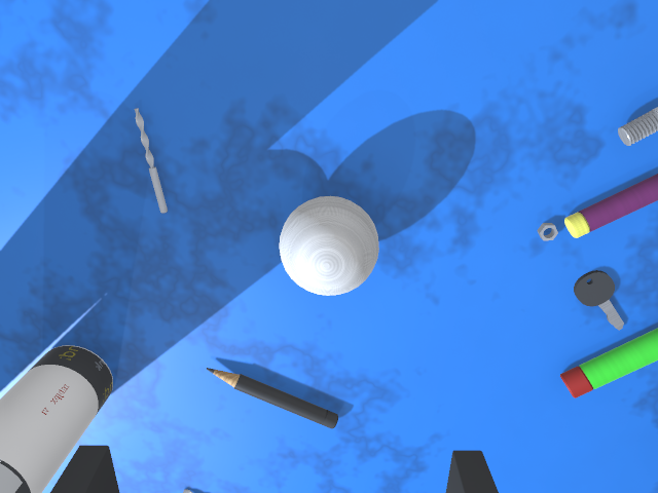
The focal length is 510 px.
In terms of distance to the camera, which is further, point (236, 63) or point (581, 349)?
point (581, 349)

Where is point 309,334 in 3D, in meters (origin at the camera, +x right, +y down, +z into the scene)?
(-0.013, 0.060, 0.344)

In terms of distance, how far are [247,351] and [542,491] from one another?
0.25m

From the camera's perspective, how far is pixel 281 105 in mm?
289

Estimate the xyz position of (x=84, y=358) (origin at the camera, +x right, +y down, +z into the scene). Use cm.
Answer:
(-16.6, 7.6, 34.3)

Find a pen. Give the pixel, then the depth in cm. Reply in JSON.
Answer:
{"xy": [278, 397], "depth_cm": 35.3}

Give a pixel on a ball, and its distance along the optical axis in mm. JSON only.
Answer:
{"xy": [329, 245], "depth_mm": 260}

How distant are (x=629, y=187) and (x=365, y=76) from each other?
165 millimetres

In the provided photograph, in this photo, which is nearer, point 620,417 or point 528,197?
point 528,197

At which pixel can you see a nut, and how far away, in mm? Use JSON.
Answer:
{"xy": [544, 228], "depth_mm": 304}

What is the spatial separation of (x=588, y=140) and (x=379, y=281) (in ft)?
0.48

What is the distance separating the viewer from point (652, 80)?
0.28 metres

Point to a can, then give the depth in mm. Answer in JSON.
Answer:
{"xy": [48, 415], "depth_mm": 296}

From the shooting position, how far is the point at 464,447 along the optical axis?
1.225 ft

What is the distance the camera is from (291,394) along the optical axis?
36.3cm

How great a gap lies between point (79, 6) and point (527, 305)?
0.32 metres

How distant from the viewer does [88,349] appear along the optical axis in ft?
1.17

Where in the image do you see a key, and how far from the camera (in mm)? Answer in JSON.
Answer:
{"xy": [598, 294], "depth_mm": 320}

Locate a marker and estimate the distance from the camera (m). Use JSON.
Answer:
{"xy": [613, 207], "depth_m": 0.289}

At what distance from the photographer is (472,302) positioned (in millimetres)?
330

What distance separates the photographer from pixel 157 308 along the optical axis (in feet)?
1.12

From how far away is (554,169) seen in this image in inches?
11.64

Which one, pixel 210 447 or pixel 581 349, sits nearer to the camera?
pixel 581 349
